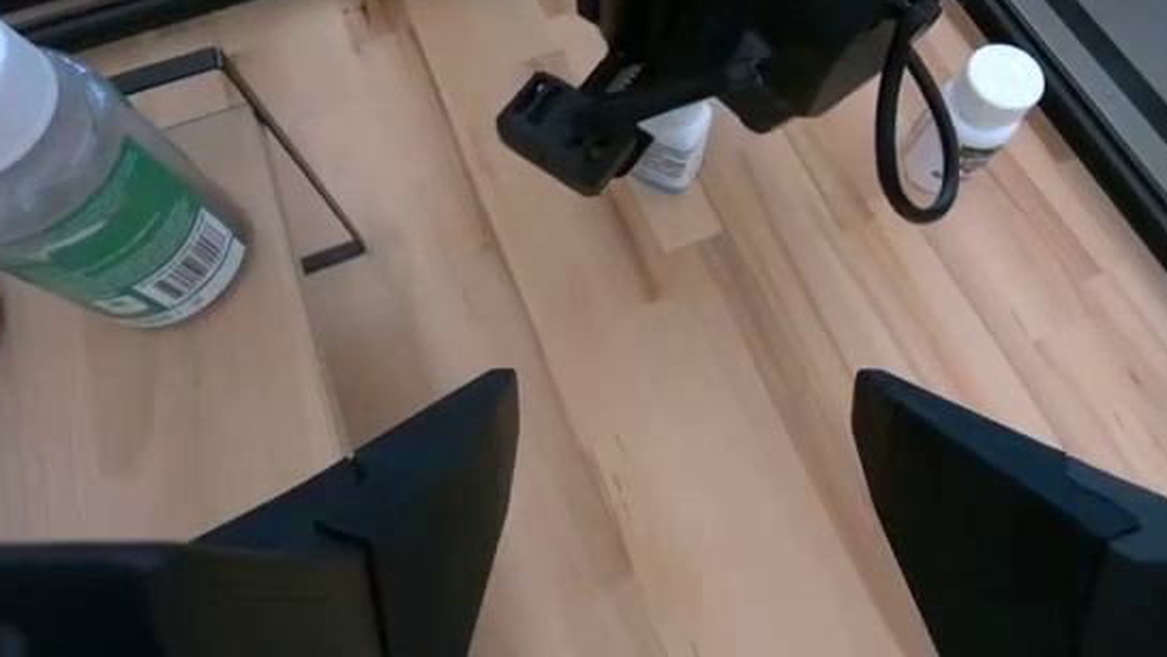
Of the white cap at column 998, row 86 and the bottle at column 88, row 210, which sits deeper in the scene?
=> The white cap.
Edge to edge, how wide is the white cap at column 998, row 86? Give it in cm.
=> 4.9 centimeters.
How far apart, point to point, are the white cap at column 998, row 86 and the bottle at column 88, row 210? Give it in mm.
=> 416 millimeters.
